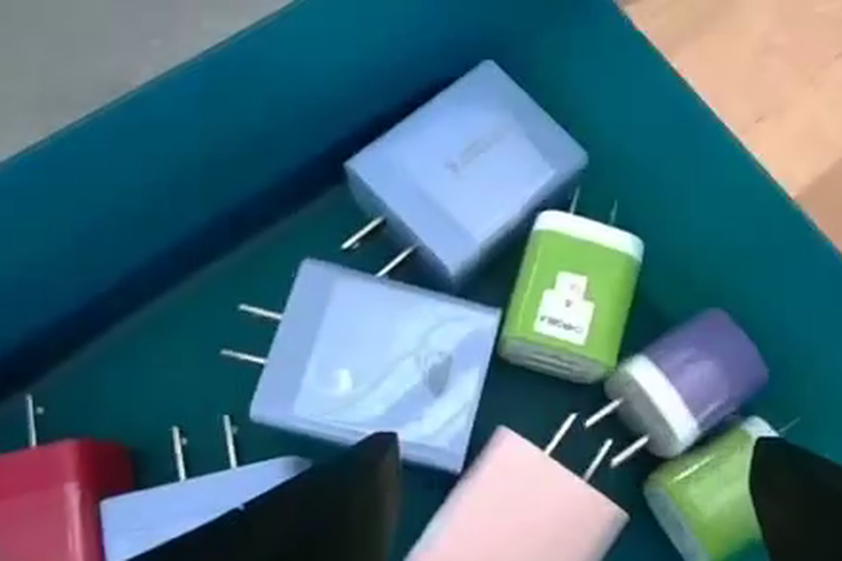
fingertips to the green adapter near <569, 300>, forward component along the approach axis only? 7 centimetres.
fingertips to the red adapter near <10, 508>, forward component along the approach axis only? 3 centimetres.
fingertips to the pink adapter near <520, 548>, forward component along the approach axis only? 3 centimetres.
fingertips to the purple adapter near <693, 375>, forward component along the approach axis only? 6 centimetres.
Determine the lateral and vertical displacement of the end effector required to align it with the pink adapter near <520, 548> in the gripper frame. Left: 1 centimetre, down: 4 centimetres.
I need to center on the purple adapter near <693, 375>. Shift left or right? Right.
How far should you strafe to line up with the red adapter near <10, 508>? Left: 13 centimetres.
